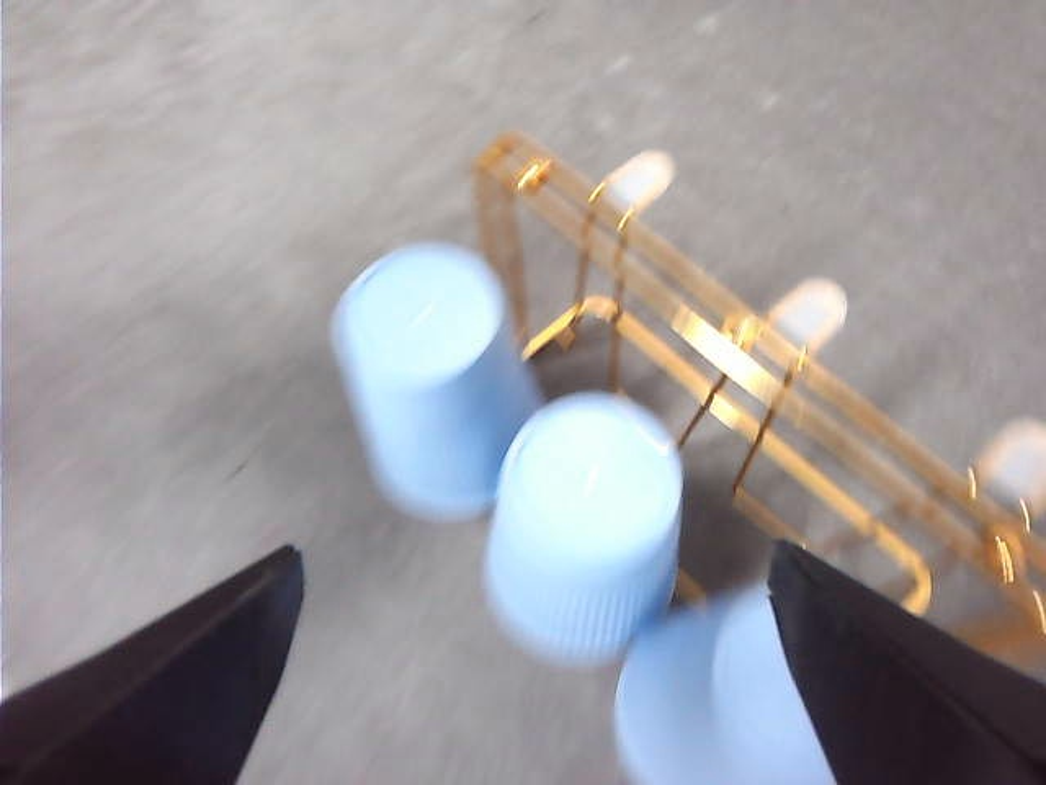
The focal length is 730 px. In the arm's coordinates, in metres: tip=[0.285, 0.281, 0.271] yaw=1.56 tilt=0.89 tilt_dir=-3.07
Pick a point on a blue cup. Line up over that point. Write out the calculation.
Blue cup: pixel (442, 388)
Spot straight below the gripper: (590, 720)
Offset right in the picture ≈ -0.041 m
Offset up in the picture ≈ 0.086 m
Picture right, in the arm's axes = (cos(yaw), sin(yaw)) = (cos(1.56), sin(1.56)) = (0.011, 1.000)
Picture up, in the arm's axes = (-sin(yaw), cos(yaw)) = (-1.000, 0.011)
Move = offset right × picture right + offset up × picture up = -0.041 × (0.011, 1.000) + 0.086 × (-1.000, 0.011) = (-0.086, -0.040) m
Goal = tip + move = (0.285, 0.281) + (-0.086, -0.040) = (0.199, 0.241) m
Distance to move = √((-0.086)² + (-0.040)²) = 0.095 m
Lined up already (within 0.02 m)? 0.095 ≥ 0.02, so no
